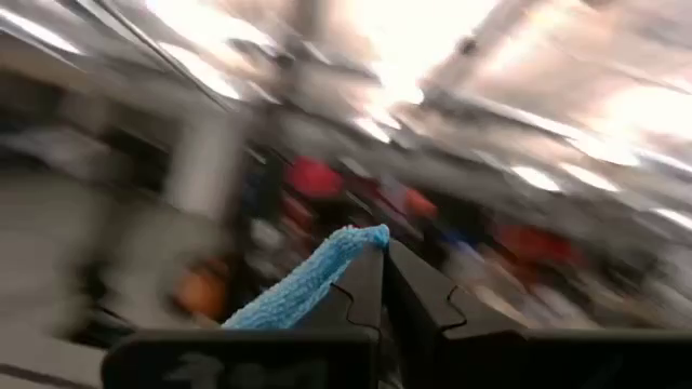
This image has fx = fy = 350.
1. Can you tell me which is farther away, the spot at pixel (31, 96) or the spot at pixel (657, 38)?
spot at pixel (31, 96)
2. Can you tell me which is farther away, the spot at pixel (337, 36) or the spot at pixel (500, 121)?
spot at pixel (500, 121)
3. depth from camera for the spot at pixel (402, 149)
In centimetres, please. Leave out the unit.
369
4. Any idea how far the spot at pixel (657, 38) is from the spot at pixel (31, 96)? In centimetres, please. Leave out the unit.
513
